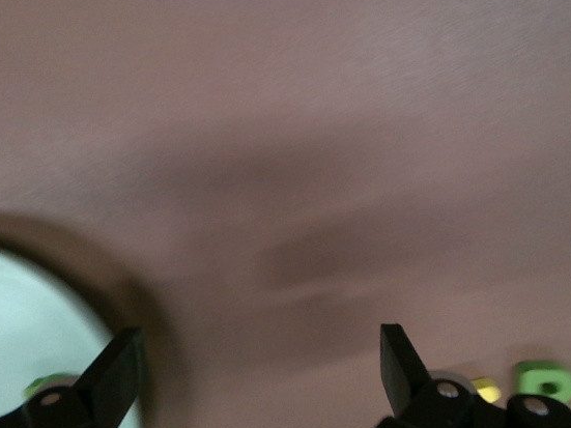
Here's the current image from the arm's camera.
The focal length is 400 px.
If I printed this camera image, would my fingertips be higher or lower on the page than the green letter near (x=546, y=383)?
higher
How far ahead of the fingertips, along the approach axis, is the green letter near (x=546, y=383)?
1.1 inches
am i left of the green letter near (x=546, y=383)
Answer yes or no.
yes
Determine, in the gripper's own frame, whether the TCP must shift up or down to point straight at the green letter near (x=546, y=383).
down
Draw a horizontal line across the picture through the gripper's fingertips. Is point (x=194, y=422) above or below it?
below
